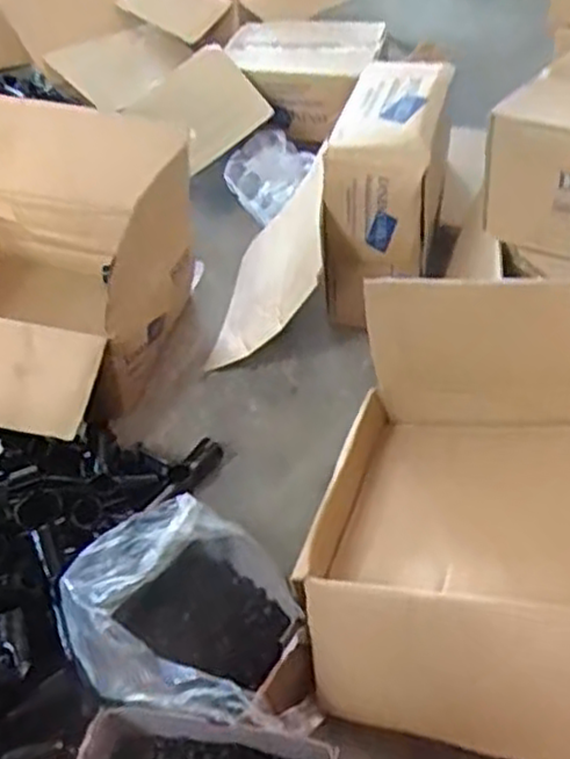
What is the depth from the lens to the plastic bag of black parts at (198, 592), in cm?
75.6
